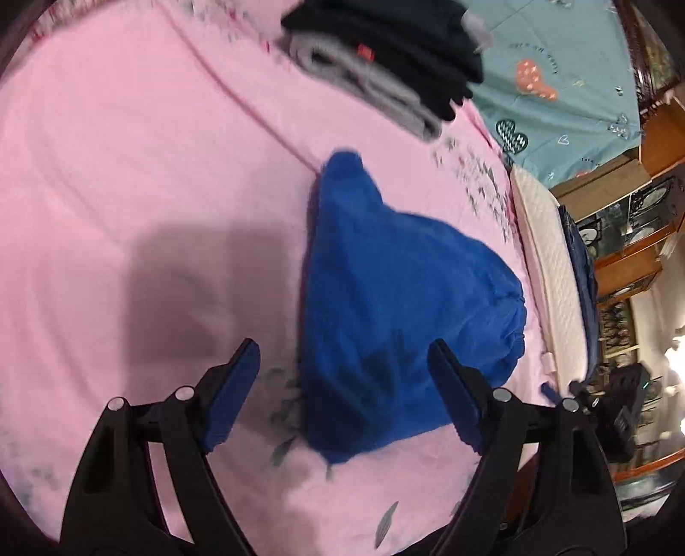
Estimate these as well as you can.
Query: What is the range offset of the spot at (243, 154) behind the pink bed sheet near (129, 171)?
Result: By about 0.057 metres.
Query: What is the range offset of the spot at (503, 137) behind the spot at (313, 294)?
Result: By about 0.479 metres.
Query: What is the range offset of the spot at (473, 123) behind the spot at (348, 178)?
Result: By about 0.350 metres.
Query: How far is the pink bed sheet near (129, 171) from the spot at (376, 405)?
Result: My estimate is 0.199 metres.
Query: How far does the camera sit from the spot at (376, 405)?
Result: Close to 0.124 metres.
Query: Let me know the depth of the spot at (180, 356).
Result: 0.109 metres from the camera.
